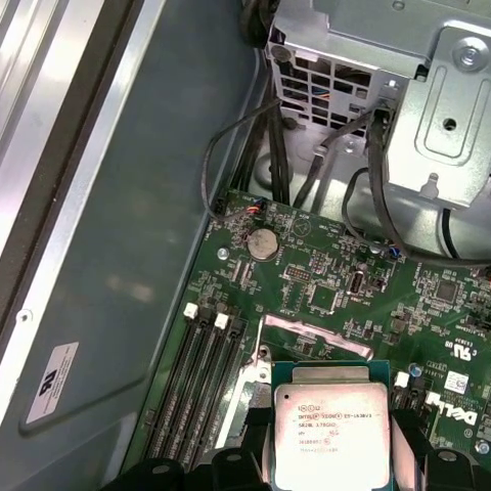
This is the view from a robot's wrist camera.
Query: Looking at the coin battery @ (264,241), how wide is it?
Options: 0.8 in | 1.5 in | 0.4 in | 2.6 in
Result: 0.8 in
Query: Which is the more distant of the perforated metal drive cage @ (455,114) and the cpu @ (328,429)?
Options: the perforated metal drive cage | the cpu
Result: the perforated metal drive cage
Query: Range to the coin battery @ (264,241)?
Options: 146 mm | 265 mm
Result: 265 mm
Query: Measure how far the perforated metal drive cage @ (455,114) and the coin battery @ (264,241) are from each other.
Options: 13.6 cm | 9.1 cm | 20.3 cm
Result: 13.6 cm
